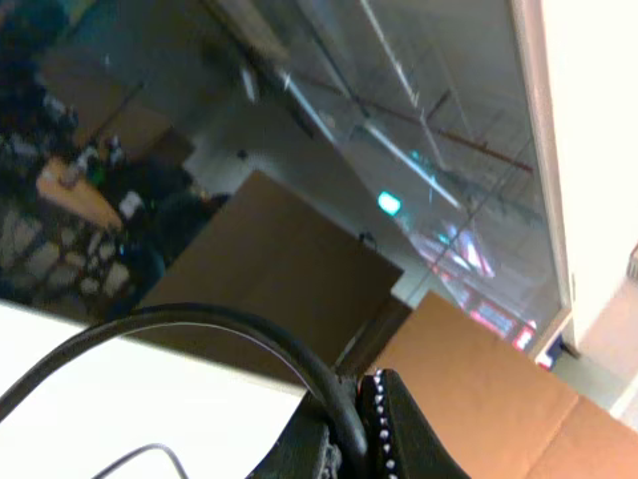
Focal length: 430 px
If I'm looking through this camera, how far away is pixel x=504, y=309 in cm?
251 centimeters
Checking: how far is pixel x=485, y=206 from my camera right now in cm?
208 centimeters
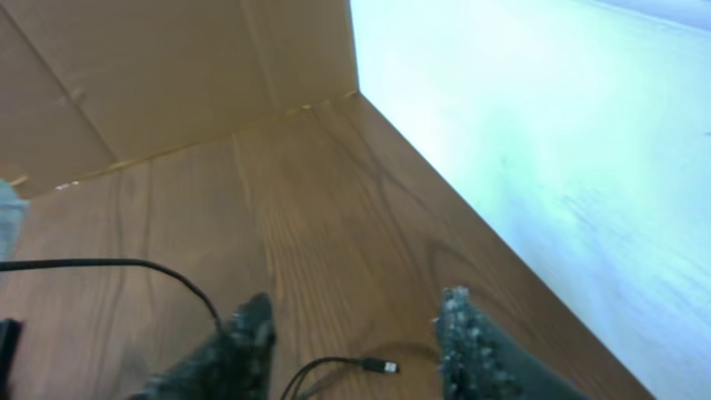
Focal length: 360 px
If I'm looking through this camera, how far away is pixel x=604, y=188 in cm?
36 centimeters
Checking: how far is pixel x=646, y=36 from my camera right now in cm?
28 centimeters
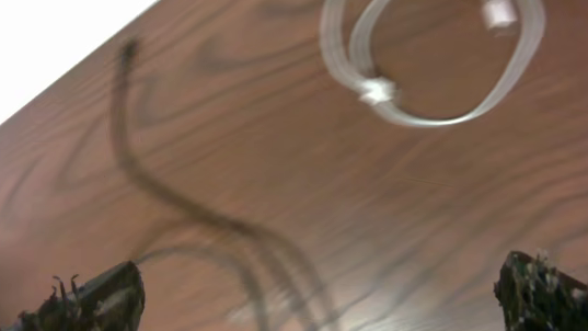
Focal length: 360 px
If I'm looking through this camera, how far away is pixel x=552, y=122 in cm?
23 centimeters
Checking: how far is pixel x=301, y=253 from my camera right now in cm?
30 centimeters
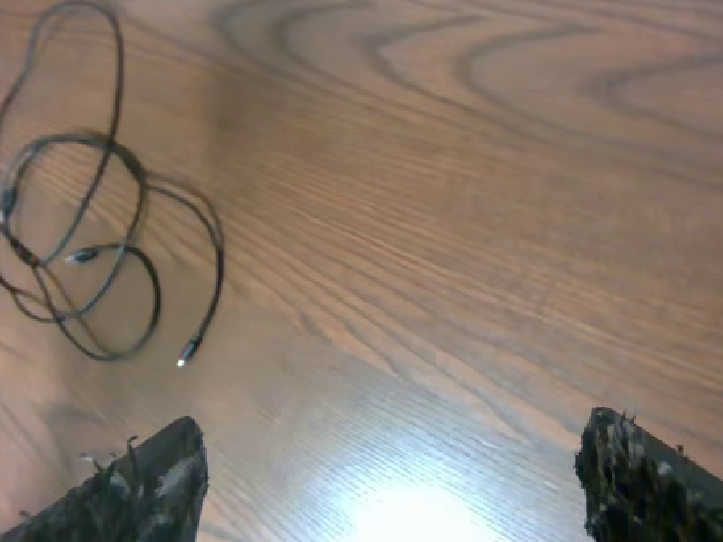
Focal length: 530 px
If I'm looking through this camera, how far away is pixel x=373, y=157 in cm?
44 centimeters
Checking: how far is pixel x=520, y=144 from my camera right now in cm?
38 centimeters
